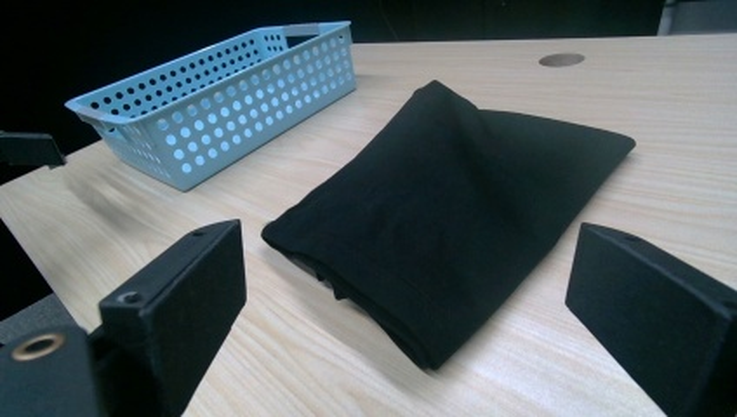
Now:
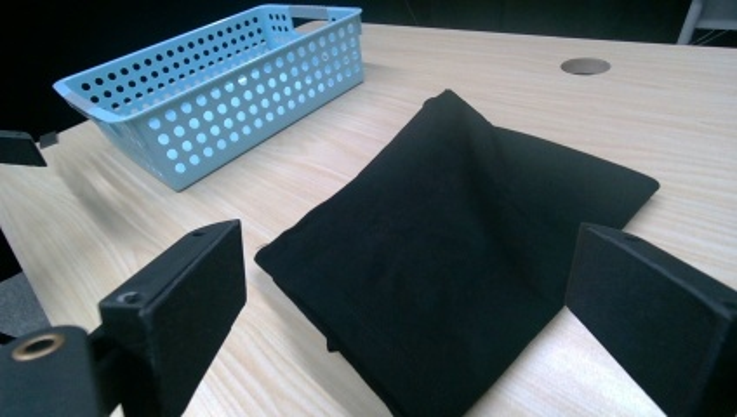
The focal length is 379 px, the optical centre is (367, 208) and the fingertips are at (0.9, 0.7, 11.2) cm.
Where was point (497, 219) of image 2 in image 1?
[488, 180]
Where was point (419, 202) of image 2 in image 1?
[414, 171]
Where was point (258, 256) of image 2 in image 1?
[264, 231]
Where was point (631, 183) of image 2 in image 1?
[609, 142]
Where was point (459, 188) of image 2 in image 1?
[450, 158]
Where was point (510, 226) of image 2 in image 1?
[500, 184]
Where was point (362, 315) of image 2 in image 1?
[366, 260]
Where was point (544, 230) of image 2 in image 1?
[532, 185]
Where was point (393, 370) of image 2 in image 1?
[398, 300]
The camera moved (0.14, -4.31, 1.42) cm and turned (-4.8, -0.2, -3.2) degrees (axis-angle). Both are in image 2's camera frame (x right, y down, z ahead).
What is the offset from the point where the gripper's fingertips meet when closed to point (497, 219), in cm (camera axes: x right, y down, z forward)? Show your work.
In image 1: (488, 180)
Lens distortion: small
Corrected for the turn = (488, 180) rotated by (4.8, 0.2, 3.2) degrees = (493, 155)
Disparity in y = 155 - 219 = -64 px
Pixels from centre = 155 - 208 = -53 px
Depth = (focal length × move down - pixels from centre × move ahead) / disparity = (379 × (-4.31) - (-53) × 1.42) / (-64) = (-1633.49 - (-75.26)) / (-64) = -1558.23 / (-64) = 24.3 cm
Right of the camera = (x - centre x) × depth / focal length = (497 - 367) × 24.3 / 379 = 8.3 cm
Down from the camera = (y - centre y) × depth / focal length = (219 - 208) × 24.3 / 379 = 0.7 cm
From the fingertips = (right, down, depth) - fingertips = (8.3, 0.7, 24.3) - (0.9, 0.7, 11.2) = (7.4, 0.0, 13.1) cm
Would closing now pinch that exact spot? no
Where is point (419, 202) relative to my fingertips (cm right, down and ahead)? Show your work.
In image 1: (414, 171)
Lens distortion: small
Corrected for the turn = (414, 171) rotated by (4.8, 0.2, 3.2) degrees = (419, 141)
Disparity in y = 141 - 202 = -61 px
Pixels from centre = 141 - 208 = -67 px
Depth = (focal length × move down - pixels from centre × move ahead) / disparity = (379 × (-4.31) - (-67) × 1.42) / (-61) = (-1633.49 - (-95.14)) / (-61) = -1538.35 / (-61) = 25.2 cm
Right of the camera = (x - centre x) × depth / focal length = (419 - 367) × 25.2 / 379 = 3.5 cm
Down from the camera = (y - centre y) × depth / focal length = (202 - 208) × 25.2 / 379 = -0.4 cm
From the fingertips = (right, down, depth) - fingertips = (3.5, -0.4, 25.2) - (0.9, 0.7, 11.2) = (2.6, -1.1, 14.0) cm
Would closing now pinch that exact spot? no
